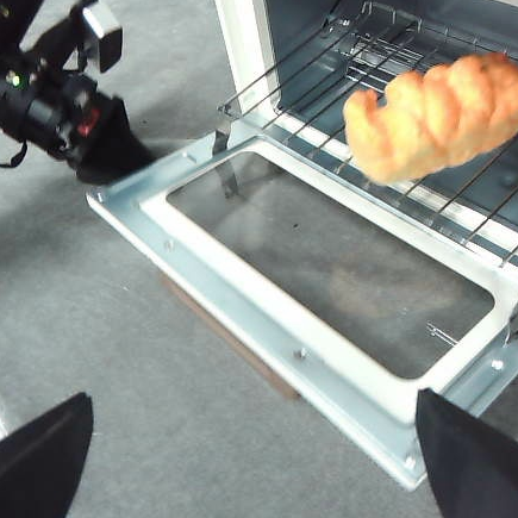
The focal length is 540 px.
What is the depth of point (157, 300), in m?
0.409
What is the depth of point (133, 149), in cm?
45.8
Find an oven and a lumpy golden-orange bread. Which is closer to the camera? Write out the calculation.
Oven: at (375, 293), depth ≈ 37.9 cm
Lumpy golden-orange bread: at (447, 114), depth ≈ 29.5 cm
Comparison: 29.5 < 37.9
Answer: lumpy golden-orange bread
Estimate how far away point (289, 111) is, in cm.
43.8
